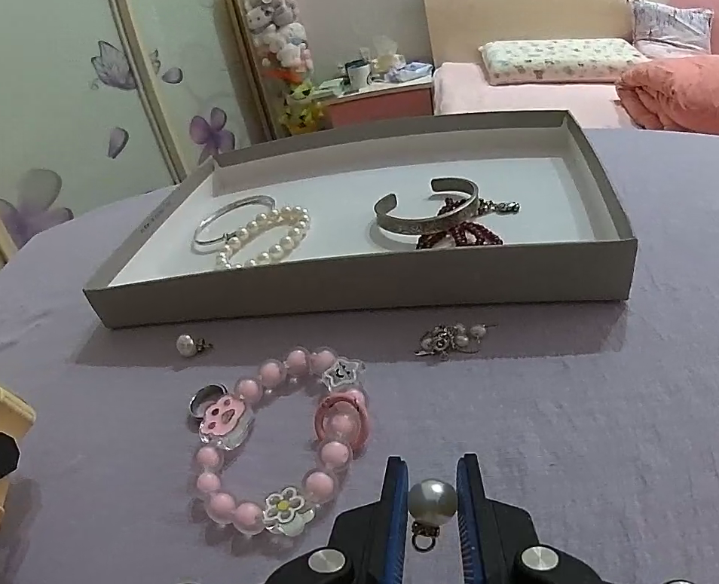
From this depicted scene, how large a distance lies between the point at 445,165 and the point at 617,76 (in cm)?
154.5

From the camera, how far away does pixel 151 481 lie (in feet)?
0.59

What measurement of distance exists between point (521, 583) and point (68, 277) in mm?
464

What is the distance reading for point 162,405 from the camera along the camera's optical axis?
217 mm

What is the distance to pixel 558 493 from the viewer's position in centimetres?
13.3

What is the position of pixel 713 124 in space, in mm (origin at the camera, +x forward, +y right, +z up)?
(796, 784, 426)

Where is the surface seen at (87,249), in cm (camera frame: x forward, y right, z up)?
(43.7, -29.3, 5.4)

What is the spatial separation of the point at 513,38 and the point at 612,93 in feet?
2.11

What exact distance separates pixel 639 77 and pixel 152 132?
1531mm

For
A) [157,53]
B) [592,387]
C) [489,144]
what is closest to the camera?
[592,387]

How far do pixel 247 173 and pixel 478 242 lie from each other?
10.01 inches

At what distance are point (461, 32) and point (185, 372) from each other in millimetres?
2047

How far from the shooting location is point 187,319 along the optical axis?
0.27 meters

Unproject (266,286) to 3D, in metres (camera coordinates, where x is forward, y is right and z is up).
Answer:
(0.233, -0.047, 0.003)

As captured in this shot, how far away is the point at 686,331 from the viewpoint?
6.66 inches

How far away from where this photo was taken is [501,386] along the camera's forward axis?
0.17 metres

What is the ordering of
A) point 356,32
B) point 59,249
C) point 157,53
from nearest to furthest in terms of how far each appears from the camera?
1. point 59,249
2. point 157,53
3. point 356,32

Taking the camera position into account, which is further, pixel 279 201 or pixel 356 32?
pixel 356 32

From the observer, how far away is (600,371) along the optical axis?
6.56 inches

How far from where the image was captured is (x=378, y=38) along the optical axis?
6.378 feet

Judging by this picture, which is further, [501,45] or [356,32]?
[356,32]

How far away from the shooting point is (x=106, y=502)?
17.6 cm
